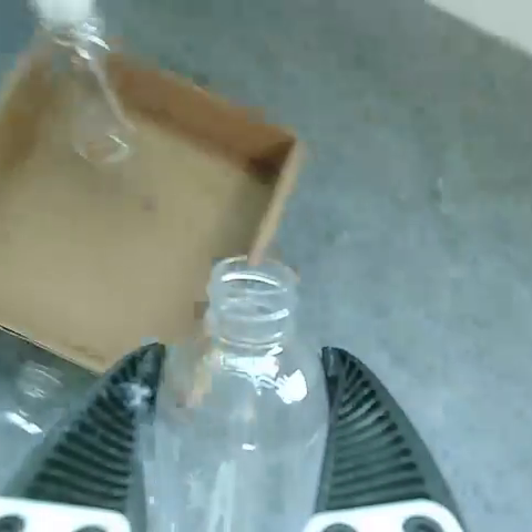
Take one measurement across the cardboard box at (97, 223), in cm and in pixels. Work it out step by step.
True span ≈ 15.6 cm
Edge pixels: (38, 344), (170, 74)
Span in pixels = √((170 - 38)² + (344 - 74)²) = 301 px
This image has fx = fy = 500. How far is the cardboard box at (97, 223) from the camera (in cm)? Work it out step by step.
Depth = focal length · true span / span in pixels = 500 · 15.6 / 301 = 25.9 cm
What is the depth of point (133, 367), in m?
0.110
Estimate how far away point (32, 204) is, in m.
0.285
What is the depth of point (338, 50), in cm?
34.1
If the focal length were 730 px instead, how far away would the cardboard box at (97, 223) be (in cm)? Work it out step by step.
Depth = focal length · true span / span in pixels = 730 · 15.6 / 301 = 37.8 cm
